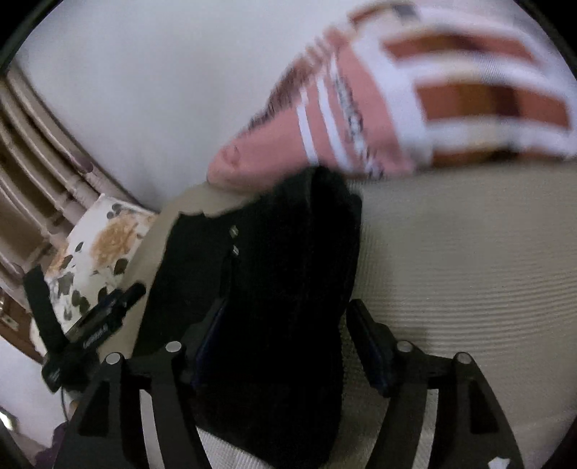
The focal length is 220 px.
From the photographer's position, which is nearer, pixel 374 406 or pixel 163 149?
pixel 374 406

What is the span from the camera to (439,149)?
0.134 m

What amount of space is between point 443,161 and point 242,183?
249 mm

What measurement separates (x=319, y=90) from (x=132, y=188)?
91.3 cm

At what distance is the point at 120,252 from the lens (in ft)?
1.483

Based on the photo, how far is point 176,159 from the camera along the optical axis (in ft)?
1.840

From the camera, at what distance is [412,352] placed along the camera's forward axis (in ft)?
0.211

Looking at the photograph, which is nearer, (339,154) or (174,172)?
(339,154)

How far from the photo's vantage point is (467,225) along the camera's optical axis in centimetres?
11.8

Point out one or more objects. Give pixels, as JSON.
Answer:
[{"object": "pants", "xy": [281, 288]}]

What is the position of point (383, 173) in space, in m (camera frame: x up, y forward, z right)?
(0.062, 0.174, 0.083)

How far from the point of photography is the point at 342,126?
0.521 ft

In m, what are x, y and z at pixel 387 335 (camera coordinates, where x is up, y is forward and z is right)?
(-0.036, 0.077, 0.040)

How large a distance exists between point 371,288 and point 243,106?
41.8 centimetres

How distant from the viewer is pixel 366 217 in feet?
0.573

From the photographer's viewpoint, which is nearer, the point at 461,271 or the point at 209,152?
the point at 461,271

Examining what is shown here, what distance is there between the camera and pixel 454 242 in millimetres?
119

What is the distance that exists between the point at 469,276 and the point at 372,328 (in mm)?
82
